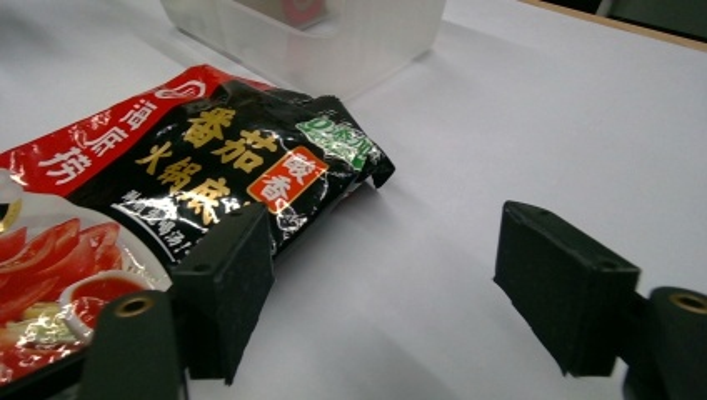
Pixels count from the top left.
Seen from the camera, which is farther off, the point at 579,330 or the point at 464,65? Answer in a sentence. It would be the point at 464,65.
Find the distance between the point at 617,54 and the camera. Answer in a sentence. That's 11.4 in.
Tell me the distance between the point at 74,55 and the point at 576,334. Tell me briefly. 15.0 in
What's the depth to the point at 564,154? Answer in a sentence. It's 8.3 in away.
